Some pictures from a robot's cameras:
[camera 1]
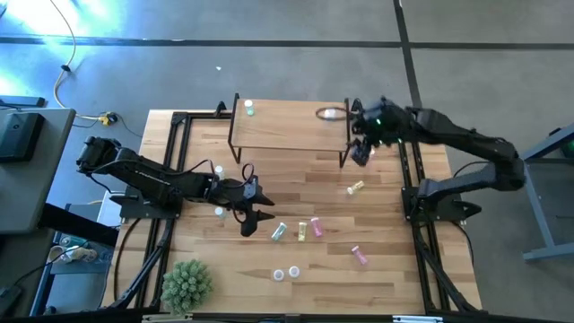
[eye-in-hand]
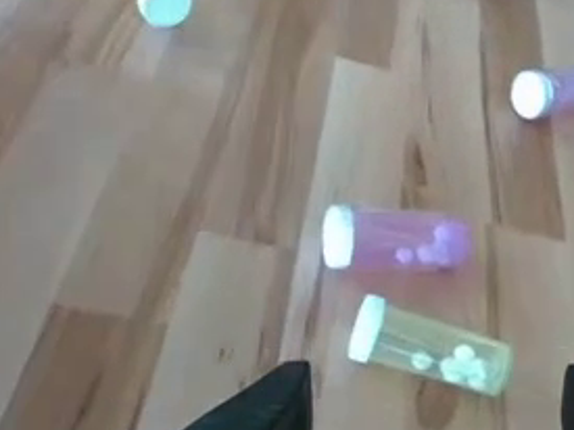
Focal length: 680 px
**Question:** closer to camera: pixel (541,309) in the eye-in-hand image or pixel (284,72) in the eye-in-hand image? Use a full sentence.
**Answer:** When pixel (541,309) in the eye-in-hand image and pixel (284,72) in the eye-in-hand image are compared by distance to the camera, the closer is pixel (541,309) in the eye-in-hand image.

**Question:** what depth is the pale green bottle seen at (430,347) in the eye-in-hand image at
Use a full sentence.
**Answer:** The camera is separated from the pale green bottle seen at (430,347) in the eye-in-hand image by 10.2 in.

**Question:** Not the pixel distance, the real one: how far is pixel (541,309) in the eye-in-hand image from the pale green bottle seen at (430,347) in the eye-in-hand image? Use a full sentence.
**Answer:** The distance of pixel (541,309) in the eye-in-hand image from the pale green bottle seen at (430,347) in the eye-in-hand image is about 2.8 in.

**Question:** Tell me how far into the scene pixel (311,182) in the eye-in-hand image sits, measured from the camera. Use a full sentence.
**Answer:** Pixel (311,182) in the eye-in-hand image lies at roughly 12.8 in from the camera.

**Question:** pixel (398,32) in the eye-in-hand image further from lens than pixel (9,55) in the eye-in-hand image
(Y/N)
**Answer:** Y

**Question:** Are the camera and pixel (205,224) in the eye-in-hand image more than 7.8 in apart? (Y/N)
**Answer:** Y

